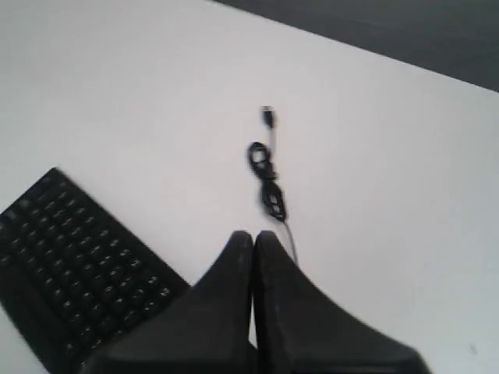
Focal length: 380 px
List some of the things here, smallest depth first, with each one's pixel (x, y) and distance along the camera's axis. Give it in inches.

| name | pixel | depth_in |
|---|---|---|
| black keyboard | [74, 281] | 16.0 |
| black USB cable | [260, 155] | 19.6 |

